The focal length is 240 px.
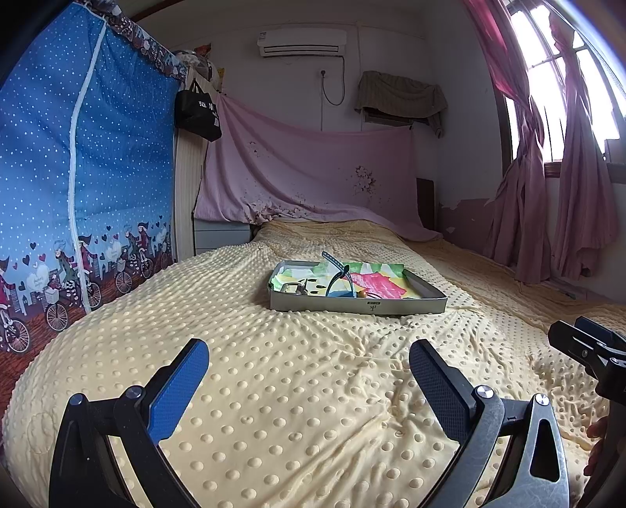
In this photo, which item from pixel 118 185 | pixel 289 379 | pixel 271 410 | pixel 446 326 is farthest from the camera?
pixel 118 185

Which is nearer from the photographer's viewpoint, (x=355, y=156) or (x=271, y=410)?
(x=271, y=410)

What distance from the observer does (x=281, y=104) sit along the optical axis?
1706mm

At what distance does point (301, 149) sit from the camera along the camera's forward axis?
1768mm

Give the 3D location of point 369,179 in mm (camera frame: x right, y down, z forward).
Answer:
(486, -757, 1816)

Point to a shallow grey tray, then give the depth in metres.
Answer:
(364,307), 0.414 metres

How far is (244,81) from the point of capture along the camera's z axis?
164.4 cm

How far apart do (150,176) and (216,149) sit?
835 mm

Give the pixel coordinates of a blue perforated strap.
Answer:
[337,269]

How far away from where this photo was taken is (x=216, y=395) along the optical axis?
214 millimetres

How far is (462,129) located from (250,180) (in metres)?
1.675

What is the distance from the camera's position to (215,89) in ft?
4.894

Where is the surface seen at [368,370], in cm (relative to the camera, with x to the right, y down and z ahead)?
(7.2, 12.0, 27.3)

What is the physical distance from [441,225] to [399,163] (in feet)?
2.089

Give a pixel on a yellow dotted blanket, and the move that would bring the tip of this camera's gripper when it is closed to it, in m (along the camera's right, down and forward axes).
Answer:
[294, 391], offset (-0.016, 0.092, 0.105)

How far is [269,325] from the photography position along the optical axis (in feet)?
1.152

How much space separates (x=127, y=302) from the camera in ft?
1.180

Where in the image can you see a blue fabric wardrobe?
(78,176)

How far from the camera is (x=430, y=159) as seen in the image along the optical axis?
70.04 inches

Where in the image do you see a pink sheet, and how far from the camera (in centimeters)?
[313, 176], 179.5 centimeters

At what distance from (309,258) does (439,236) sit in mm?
1275

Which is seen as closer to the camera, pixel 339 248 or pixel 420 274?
pixel 420 274
